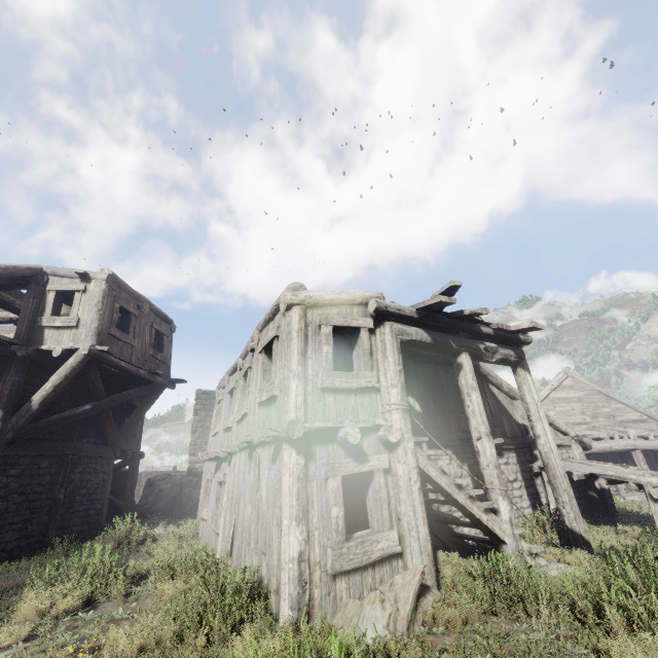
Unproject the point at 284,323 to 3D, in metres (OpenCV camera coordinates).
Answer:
(-0.91, -0.11, 6.69)

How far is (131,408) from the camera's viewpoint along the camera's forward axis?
15.9 meters

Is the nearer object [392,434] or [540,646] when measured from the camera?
[540,646]

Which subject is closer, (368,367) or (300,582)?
(300,582)

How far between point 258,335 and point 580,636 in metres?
7.42

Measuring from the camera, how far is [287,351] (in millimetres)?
6230

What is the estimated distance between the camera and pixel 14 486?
9.64 metres

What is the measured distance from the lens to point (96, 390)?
37.7 ft

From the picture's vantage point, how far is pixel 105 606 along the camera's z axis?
18.9ft

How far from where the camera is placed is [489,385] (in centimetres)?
1143

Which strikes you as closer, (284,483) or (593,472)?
(284,483)

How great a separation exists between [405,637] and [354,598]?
0.99 m

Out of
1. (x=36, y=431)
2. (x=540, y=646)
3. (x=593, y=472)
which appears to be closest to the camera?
(x=540, y=646)

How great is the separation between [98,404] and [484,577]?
12.6 m

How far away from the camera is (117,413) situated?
14.3 metres

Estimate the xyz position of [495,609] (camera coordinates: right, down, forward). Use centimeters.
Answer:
(237, 399, 469)

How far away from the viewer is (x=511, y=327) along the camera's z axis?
8594mm

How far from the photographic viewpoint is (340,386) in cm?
632

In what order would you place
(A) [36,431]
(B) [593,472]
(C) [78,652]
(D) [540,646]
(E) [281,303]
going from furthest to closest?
1. (A) [36,431]
2. (B) [593,472]
3. (E) [281,303]
4. (C) [78,652]
5. (D) [540,646]

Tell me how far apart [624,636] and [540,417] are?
17.3 ft

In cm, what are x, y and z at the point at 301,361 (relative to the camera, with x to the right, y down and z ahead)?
(-51, 60, 614)

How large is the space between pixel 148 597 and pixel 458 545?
6.86 metres

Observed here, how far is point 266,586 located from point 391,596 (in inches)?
80.2
